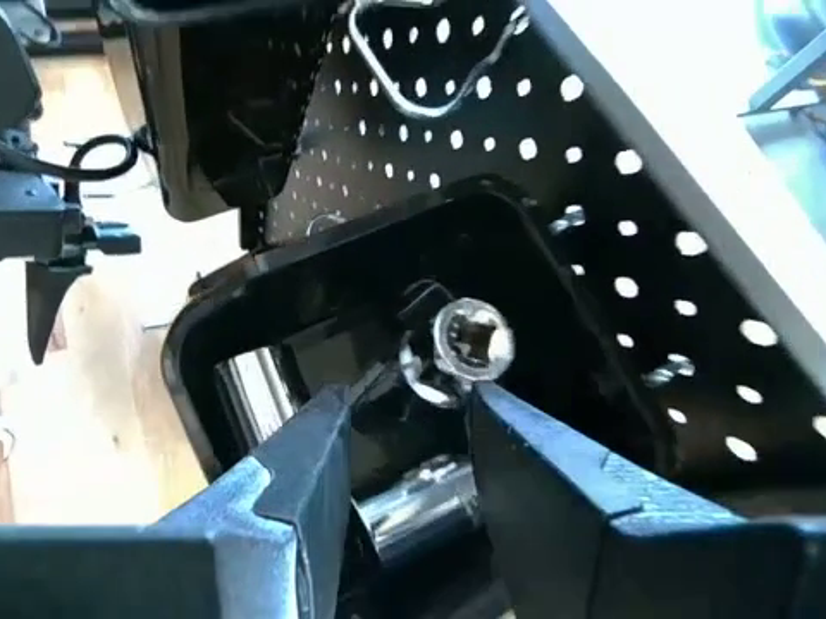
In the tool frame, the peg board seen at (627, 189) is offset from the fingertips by 2.1in right, 1.4in up and 1.7in forward.
